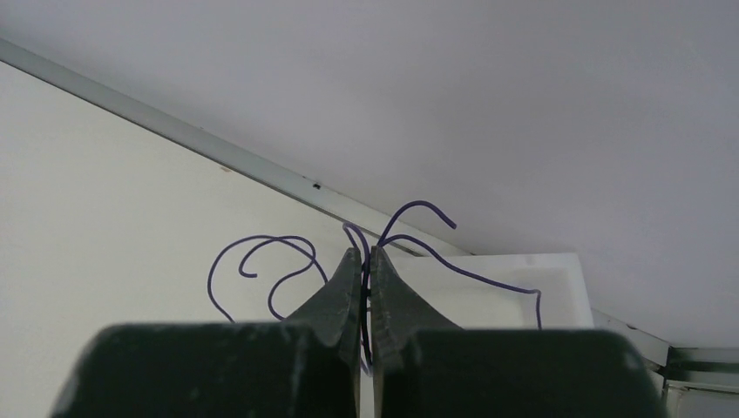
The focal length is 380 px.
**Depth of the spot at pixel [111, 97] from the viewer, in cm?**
37.2 cm.

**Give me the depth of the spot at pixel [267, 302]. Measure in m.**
0.308 m.

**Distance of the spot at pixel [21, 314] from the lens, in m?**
0.293 m.

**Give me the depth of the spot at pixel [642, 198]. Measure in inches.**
7.6 in.

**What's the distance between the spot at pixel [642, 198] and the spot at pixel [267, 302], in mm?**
265 mm.

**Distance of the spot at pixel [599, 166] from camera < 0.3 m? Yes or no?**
Yes.

